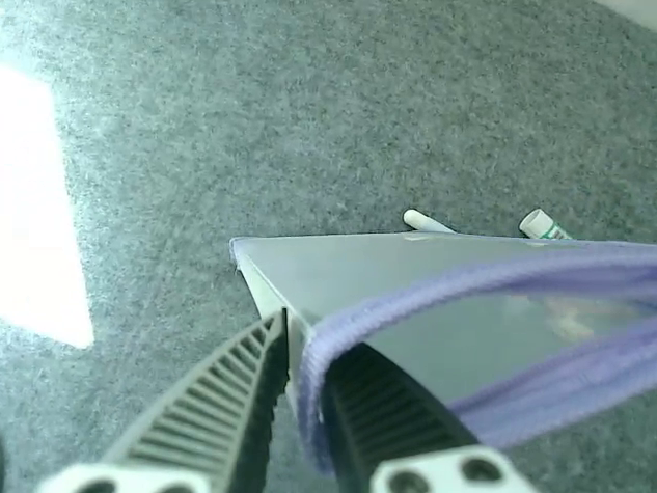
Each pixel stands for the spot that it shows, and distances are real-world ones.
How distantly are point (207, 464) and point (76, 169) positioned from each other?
0.861 feet

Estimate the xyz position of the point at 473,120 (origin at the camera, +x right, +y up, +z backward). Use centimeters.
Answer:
(11.2, 9.7, -36.4)

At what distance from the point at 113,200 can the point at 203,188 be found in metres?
0.05

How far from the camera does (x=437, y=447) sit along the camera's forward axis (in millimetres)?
83

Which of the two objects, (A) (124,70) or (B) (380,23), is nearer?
(A) (124,70)

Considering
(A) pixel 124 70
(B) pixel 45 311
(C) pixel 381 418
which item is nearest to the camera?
(C) pixel 381 418

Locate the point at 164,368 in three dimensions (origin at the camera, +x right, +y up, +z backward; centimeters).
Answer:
(-9.5, -7.1, -27.1)

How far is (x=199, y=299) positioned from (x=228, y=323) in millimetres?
23

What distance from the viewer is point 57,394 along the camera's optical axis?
256 millimetres

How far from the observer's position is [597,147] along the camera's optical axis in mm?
386

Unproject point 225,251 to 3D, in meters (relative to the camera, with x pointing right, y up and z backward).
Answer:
(-0.065, -0.003, -0.296)

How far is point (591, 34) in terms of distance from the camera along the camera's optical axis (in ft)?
1.37

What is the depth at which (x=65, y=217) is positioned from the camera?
280mm

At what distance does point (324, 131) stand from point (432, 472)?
28.4cm

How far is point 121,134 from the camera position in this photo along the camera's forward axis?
0.30 m

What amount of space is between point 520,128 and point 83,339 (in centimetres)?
34.2

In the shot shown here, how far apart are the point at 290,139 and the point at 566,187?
0.716 feet

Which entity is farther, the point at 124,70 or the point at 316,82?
the point at 316,82

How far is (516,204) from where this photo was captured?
1.161 feet

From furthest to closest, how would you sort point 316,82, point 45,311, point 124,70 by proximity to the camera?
point 316,82 → point 124,70 → point 45,311

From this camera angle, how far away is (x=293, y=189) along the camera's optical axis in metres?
0.32

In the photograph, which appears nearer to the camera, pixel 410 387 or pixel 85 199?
pixel 410 387

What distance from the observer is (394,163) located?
13.35 inches
